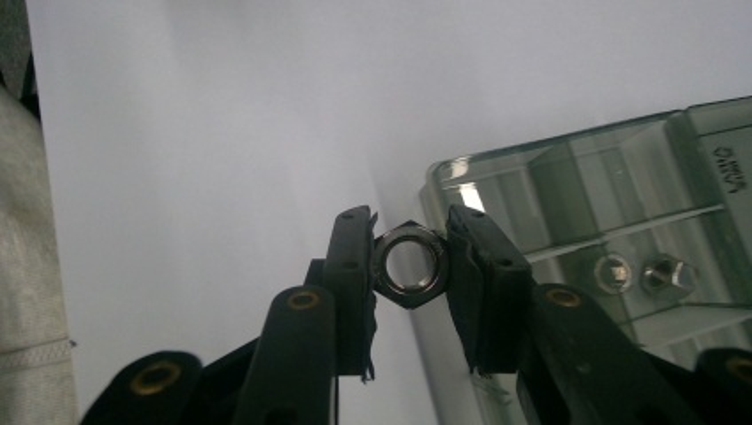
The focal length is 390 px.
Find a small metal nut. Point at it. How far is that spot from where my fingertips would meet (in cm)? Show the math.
Where the fingertips would meet: at (405, 234), depth ≈ 11.2 cm
Small metal nut: at (669, 275), depth ≈ 20.5 cm
Ahead = object depth − fingertip depth = 20.5 − 11.2 = 9.3 cm
Right of the fingertips ≈ 14.9 cm
Down from the fingertips ≈ 2.7 cm
Distance = √(ahead² + right² + down²) = √(9.3² + 14.9² + 2.7²) = 17.8 cm
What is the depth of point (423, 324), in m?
0.192
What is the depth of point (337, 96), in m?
0.209
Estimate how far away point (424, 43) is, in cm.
22.1
